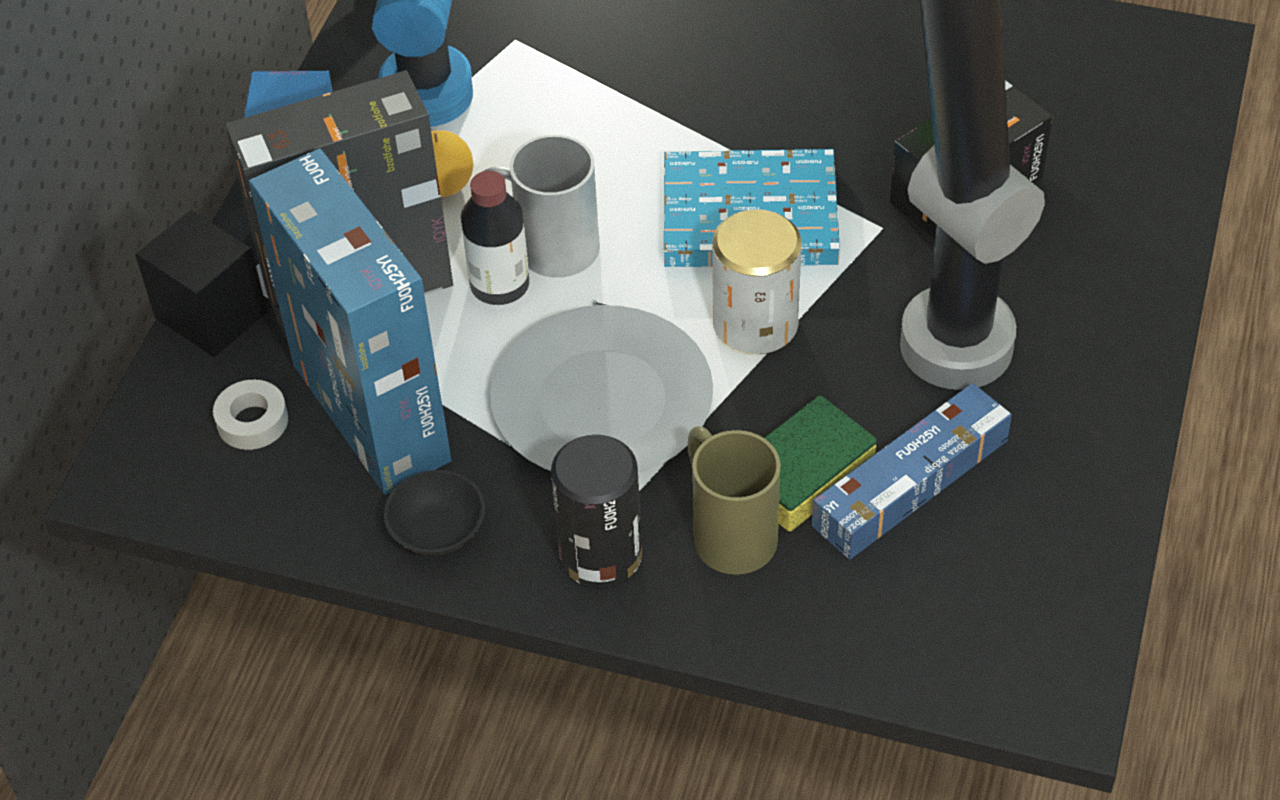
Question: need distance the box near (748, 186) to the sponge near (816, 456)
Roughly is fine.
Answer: roughly 0.3 m

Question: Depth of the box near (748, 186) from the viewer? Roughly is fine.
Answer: roughly 2.0 m

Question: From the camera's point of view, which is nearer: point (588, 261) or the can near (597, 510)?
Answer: the can near (597, 510)

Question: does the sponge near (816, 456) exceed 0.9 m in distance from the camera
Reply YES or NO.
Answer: YES

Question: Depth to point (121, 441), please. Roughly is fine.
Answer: roughly 1.8 m

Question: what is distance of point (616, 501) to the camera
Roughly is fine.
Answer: roughly 1.6 m

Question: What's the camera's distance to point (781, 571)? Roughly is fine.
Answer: roughly 1.7 m

